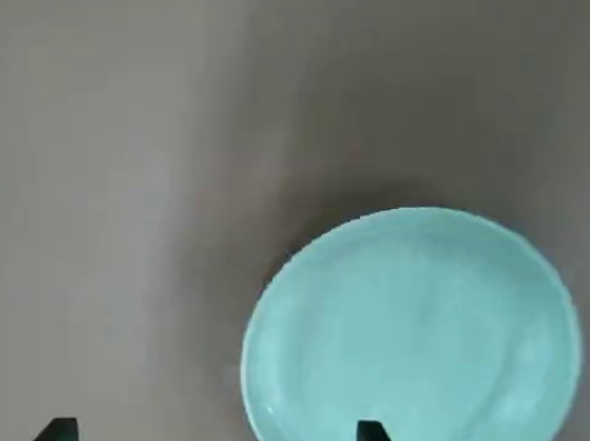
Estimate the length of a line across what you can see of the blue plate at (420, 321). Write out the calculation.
True size ≈ 20.0 cm
Opposite edges: (241, 374), (579, 339)
Size in pixels = √((579 − 241)² + (374 − 339)²) = 340 px
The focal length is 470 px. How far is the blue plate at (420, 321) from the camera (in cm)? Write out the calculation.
Depth = focal length × true size ÷ size in pixels = 470 × 20.0 ÷ 340 = 27.6 cm
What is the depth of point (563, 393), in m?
0.283
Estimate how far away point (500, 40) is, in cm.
27.1
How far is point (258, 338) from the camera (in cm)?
29.3
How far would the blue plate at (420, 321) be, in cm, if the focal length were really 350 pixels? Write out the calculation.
Depth = focal length × true size ÷ size in pixels = 350 × 20.0 ÷ 340 = 20.6 cm
